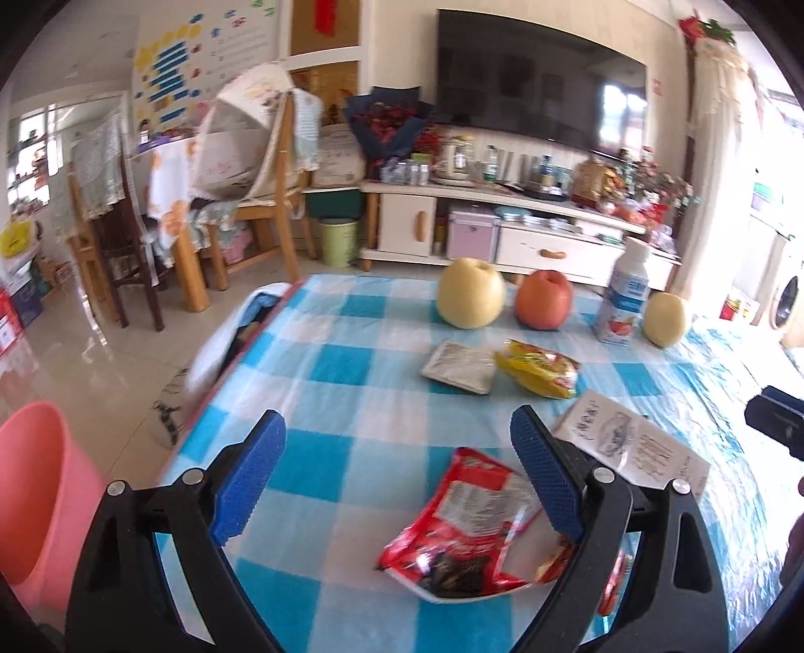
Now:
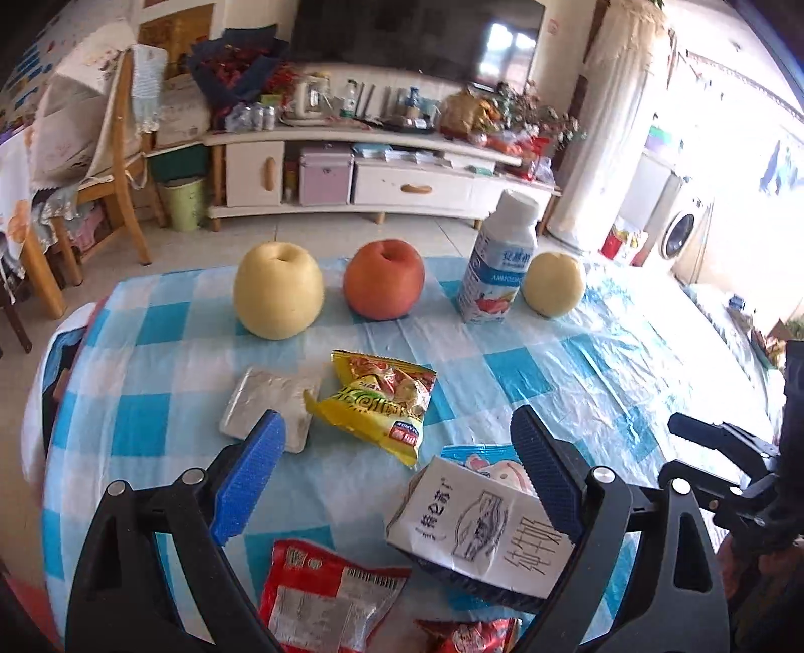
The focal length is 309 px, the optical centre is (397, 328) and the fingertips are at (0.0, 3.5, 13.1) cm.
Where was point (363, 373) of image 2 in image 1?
[532, 351]
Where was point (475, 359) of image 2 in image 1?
[606, 364]
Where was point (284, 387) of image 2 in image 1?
[473, 355]
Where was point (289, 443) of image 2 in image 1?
[476, 387]
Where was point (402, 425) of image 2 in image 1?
[561, 379]
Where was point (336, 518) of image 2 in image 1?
[504, 443]
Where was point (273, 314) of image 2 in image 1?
[469, 306]
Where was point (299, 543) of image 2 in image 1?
[475, 453]
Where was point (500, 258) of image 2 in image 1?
[626, 287]
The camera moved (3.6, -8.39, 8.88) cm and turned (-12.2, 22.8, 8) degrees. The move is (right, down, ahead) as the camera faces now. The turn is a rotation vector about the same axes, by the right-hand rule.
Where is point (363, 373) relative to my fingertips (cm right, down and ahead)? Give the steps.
In image 1: (532, 351)
Lens distortion: small
With the camera's turn undone = (532, 351) rotated by (12.2, -22.8, -8) degrees = (399, 276)
Parallax in y = 276 − 373 = -97 px
Pixels from centre = 276 − 328 = -52 px
Depth = (focal length × move down − pixels from centre × move ahead) / parallax = (309 × (-8.39) − (-52) × 8.88) / (-97) = (-2592.51 − (-461.76)) / (-97) = -2130.75 / (-97) = 22.0 cm
Right of the camera = (x − centre x) × depth / focal length = (363 − 397) × 22.0 / 309 = -2.4 cm
Down from the camera = (y − centre y) × depth / focal length = (373 − 328) × 22.0 / 309 = 3.2 cm
Offset = (right, down, depth) − fingertips = (-2.4, 3.2, 22.0) − (0.0, 3.5, 13.1) = (-2.4, -0.3, 8.9) cm
Between the fingers? no
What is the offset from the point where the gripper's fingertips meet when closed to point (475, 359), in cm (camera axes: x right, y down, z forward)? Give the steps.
In image 1: (606, 364)
Lens distortion: significant, but it mostly cancels in the depth
With the camera's turn undone = (606, 364) rotated by (12.2, -22.8, -8) degrees = (457, 280)
Parallax in y = 280 − 359 = -79 px
Pixels from centre = 280 − 328 = -48 px
Depth = (focal length × move down − pixels from centre × move ahead) / parallax = (309 × (-8.39) − (-48) × 8.88) / (-79) = (-2592.51 − (-426.24)) / (-79) = -2166.27 / (-79) = 27.4 cm
Right of the camera ≈ 7.1 cm
Down from the camera ≈ 2.8 cm
Offset = (right, down, depth) − fingertips = (7.1, 2.8, 27.4) − (0.0, 3.5, 13.1) = (7.1, -0.7, 14.3) cm
Between the fingers? no
